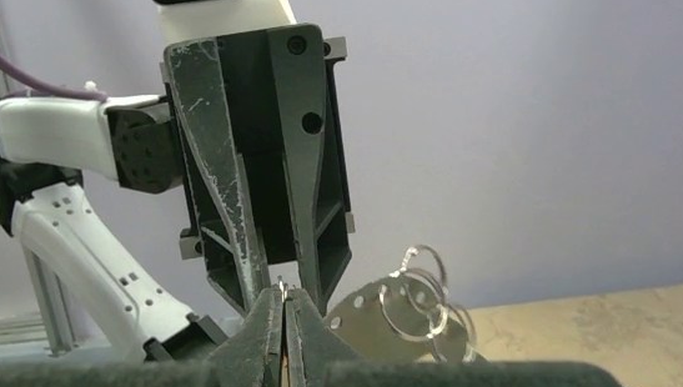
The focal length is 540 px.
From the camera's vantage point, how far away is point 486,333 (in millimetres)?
686

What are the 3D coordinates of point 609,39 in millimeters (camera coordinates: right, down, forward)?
(329, -191, 694)

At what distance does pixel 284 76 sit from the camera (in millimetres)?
206

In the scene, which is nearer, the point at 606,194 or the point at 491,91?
the point at 491,91

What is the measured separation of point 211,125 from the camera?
20.0 centimetres

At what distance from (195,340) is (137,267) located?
0.277ft

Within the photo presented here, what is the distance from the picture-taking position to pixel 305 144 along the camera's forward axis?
200 millimetres

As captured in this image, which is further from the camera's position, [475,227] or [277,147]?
[475,227]

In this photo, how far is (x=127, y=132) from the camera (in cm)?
33.6

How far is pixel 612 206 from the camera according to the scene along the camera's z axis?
751mm

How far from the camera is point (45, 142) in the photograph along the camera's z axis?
42.0 cm

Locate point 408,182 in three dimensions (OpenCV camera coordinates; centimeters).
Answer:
(8.6, -1.4, 72.2)

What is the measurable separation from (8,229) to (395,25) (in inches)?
19.12

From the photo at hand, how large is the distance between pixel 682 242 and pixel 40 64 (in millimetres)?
885

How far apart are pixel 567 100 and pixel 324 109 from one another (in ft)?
1.93

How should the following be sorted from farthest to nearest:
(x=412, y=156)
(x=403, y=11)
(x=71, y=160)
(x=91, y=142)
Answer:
(x=412, y=156)
(x=403, y=11)
(x=71, y=160)
(x=91, y=142)

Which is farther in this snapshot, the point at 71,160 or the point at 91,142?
the point at 71,160

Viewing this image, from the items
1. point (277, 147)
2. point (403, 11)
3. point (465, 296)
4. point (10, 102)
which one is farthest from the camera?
point (465, 296)

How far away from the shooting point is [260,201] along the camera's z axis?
229mm

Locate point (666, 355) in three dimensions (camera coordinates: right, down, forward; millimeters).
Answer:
(347, 173, 615)

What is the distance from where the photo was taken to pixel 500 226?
746mm

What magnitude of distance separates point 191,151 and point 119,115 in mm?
157

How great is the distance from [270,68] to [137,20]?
52.4 centimetres
